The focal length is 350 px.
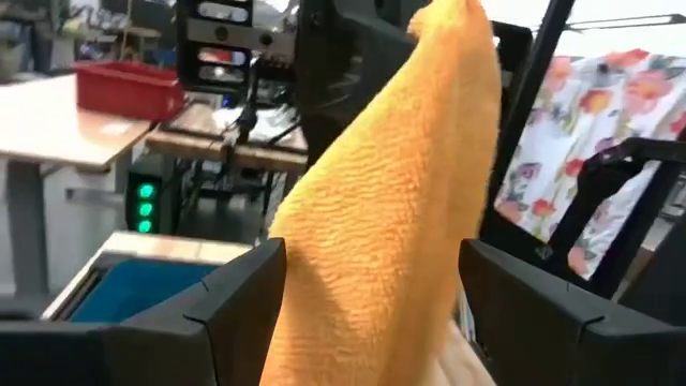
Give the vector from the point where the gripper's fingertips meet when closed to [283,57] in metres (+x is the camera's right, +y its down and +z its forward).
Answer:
(-0.041, -0.088, 0.064)

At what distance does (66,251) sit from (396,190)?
8.341 ft

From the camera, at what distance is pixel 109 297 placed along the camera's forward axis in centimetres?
56.4

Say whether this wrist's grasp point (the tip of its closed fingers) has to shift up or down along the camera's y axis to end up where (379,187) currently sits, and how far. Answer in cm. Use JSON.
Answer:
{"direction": "up", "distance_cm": 2.2}

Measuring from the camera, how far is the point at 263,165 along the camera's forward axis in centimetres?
166.1

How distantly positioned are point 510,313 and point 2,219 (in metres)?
3.05

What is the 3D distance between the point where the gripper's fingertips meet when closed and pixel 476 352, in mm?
702

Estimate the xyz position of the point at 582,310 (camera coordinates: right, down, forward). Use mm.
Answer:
(44, 21, 64)

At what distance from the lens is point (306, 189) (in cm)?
10.7

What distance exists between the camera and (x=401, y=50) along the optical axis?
0.12 metres

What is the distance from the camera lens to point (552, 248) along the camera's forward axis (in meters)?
0.83

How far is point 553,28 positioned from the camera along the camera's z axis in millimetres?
625

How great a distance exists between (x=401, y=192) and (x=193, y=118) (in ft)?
6.98

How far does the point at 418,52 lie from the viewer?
0.347ft

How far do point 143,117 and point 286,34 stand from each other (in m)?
1.89

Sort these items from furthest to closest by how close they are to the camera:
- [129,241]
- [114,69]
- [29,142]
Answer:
[114,69] > [29,142] > [129,241]

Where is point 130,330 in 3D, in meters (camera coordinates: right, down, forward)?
(-0.025, 0.016, 0.040)

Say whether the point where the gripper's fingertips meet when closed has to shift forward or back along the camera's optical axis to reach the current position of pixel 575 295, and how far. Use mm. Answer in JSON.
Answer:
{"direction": "back", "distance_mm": 40}

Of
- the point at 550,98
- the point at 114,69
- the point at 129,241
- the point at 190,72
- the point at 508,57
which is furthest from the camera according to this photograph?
the point at 550,98

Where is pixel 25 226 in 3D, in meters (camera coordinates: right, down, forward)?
(-1.331, 0.128, 1.427)

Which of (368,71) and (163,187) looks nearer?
(368,71)

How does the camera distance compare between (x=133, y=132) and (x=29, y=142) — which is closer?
(x=29, y=142)

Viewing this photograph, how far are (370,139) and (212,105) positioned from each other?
8.603 feet

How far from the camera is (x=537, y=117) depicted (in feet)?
8.98

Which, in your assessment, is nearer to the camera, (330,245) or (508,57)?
(330,245)

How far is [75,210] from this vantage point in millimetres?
2432

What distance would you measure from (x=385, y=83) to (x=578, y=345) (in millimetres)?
102
